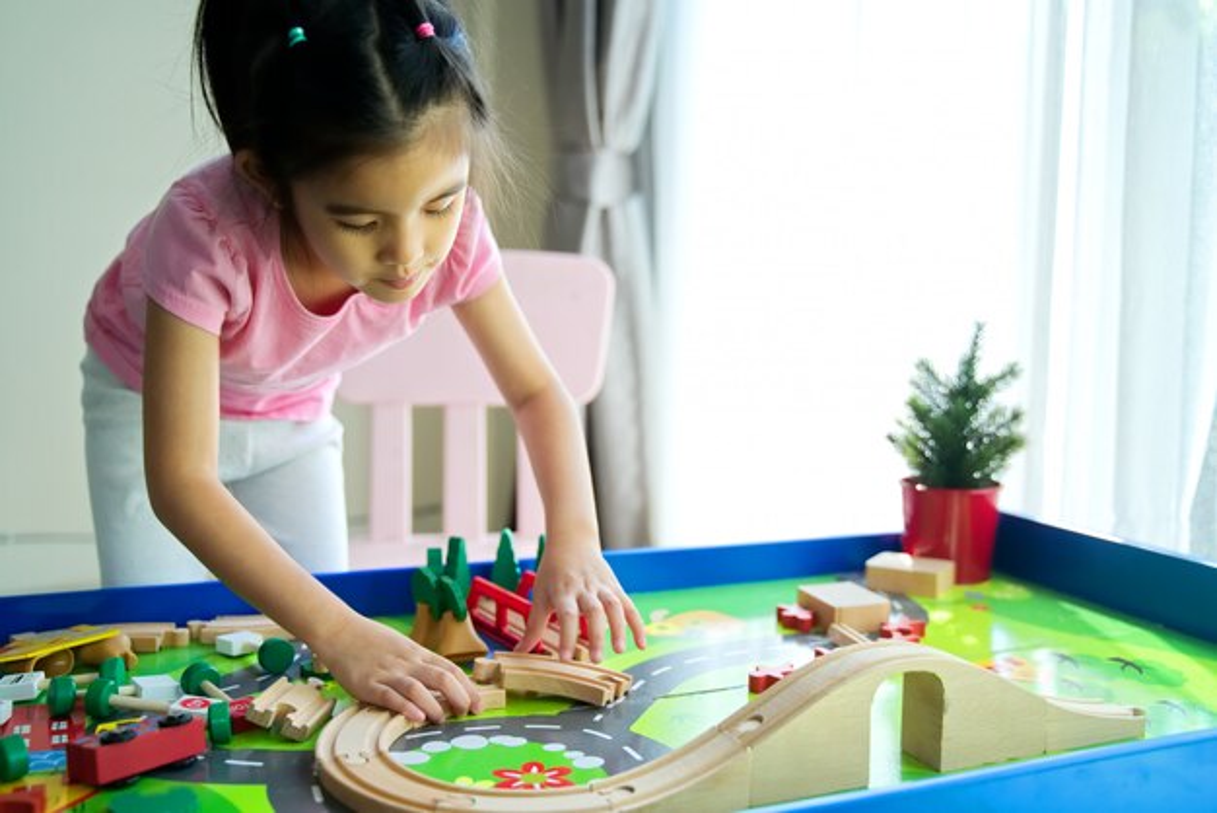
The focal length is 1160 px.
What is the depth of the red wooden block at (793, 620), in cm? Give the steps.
Opposite edges: (776, 619), (815, 619)
True span ≈ 2.9 cm
Span in the image = 815 - 776 = 39 px
Distance from the camera = focal length · true span / span in the image = 1160 · 2.9 / 39 = 86.3 cm
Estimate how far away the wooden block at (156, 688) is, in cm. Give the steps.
Opposite edges: (134, 690), (179, 687)
True span ≈ 2.7 cm
Span in the image = √((179 - 134)² + (690 - 687)²) = 45 px
Distance from the camera = focal length · true span / span in the image = 1160 · 2.7 / 45 = 69.6 cm
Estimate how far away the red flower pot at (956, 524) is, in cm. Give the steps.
Opposite edges: (957, 489), (957, 584)
True span ≈ 8.2 cm
Span in the image = 584 - 489 = 95 px
Distance from the camera = focal length · true span / span in the image = 1160 · 8.2 / 95 = 100.1 cm
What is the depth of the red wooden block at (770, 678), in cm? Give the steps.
Opposite edges: (749, 694), (792, 664)
True span ≈ 3.2 cm
Span in the image = √((792 - 749)² + (694 - 664)²) = 52 px
Distance from the camera = focal length · true span / span in the image = 1160 · 3.2 / 52 = 71.4 cm
